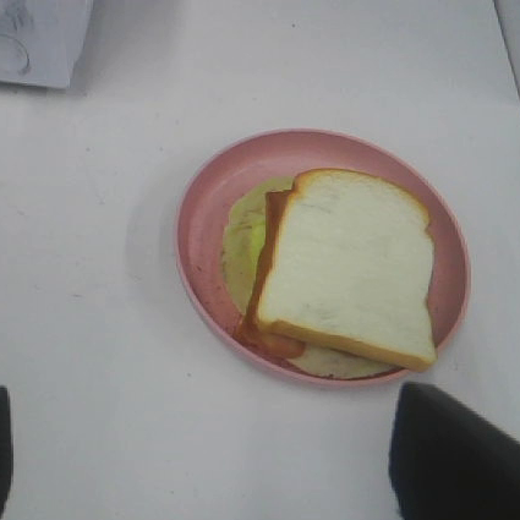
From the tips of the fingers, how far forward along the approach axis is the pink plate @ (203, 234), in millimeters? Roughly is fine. 329 millimeters.
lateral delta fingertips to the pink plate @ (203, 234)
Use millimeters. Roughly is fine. Right 8 millimeters.
